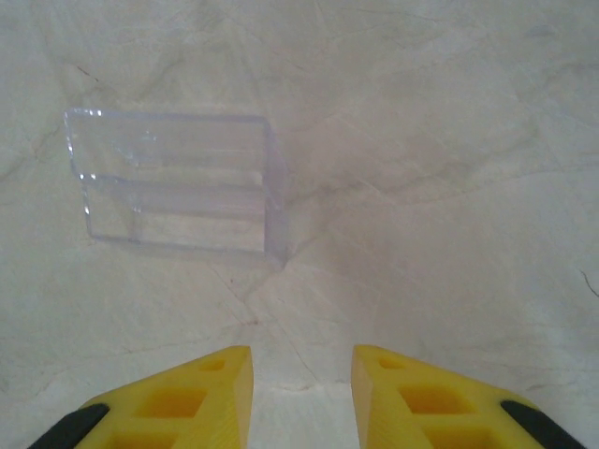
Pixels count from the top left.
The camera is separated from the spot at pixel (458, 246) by 21.6 cm.
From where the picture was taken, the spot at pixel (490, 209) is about 21.1 cm away.
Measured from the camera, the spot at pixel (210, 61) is 22.6 cm away.
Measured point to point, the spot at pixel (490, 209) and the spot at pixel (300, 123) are 12.2 cm apart.
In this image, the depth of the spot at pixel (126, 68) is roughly 23.5 cm.
